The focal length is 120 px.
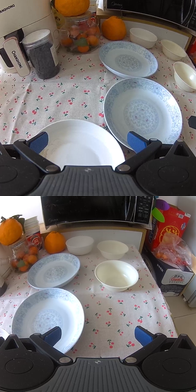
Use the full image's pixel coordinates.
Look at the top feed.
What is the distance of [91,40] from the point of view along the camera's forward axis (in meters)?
0.364

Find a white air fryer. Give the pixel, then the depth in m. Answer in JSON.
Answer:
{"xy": [12, 29], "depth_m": 0.213}

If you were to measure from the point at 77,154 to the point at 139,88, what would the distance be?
0.674ft

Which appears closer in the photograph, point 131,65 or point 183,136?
point 183,136

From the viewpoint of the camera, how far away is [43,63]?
0.888 ft

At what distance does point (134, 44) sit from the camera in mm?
380

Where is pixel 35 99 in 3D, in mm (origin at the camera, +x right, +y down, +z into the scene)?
(-152, 3, 271)

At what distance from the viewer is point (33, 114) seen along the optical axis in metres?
0.247

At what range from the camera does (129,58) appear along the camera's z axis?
36.3cm

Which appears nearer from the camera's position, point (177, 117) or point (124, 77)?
point (177, 117)

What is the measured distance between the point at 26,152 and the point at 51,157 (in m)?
0.151

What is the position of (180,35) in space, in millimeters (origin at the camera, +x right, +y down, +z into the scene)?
(425, -318, 451)

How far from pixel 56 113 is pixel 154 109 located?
22.0 centimetres

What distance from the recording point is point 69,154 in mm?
202

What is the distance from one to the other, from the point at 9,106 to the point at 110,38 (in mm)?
407

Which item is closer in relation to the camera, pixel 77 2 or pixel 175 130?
pixel 175 130

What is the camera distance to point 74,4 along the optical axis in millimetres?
237

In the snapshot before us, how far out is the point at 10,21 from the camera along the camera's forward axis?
19.4cm

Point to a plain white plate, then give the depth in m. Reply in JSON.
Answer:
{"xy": [78, 147], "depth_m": 0.212}
